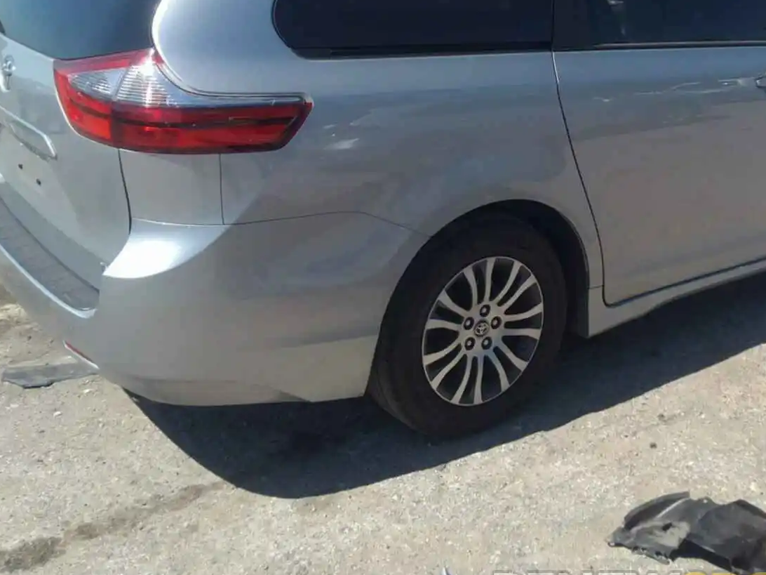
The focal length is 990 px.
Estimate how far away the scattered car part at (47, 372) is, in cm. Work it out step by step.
Edges: (1, 379), (91, 367)
True size ~ 32.2 cm
Size in pixels = sqrt((91 - 1)**2 + (379 - 367)**2) = 91 px
Depth = focal length * true size / size in pixels = 990 * 32.2 / 91 = 350.3 cm
